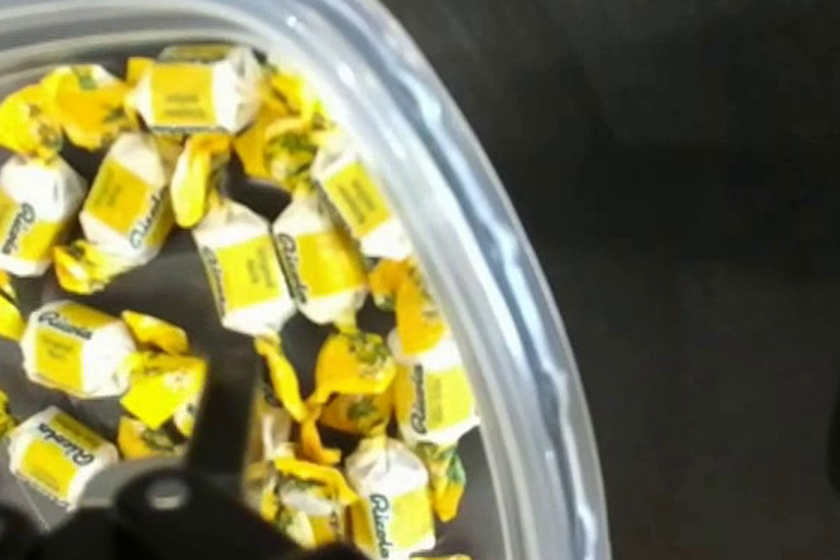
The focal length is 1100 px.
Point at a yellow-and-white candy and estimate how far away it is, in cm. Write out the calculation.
Position in the image: (195, 95)
Opposite edges: (131, 89), (262, 89)
Apparent span = 262 − 131 = 131 px
Physical span ≈ 2.6 cm
Distance from the camera = focal length × physical span ÷ apparent span = 1100 × 2.6 ÷ 131 = 21.8 cm
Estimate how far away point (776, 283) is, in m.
0.206
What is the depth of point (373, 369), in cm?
21.8
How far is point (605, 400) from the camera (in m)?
0.223
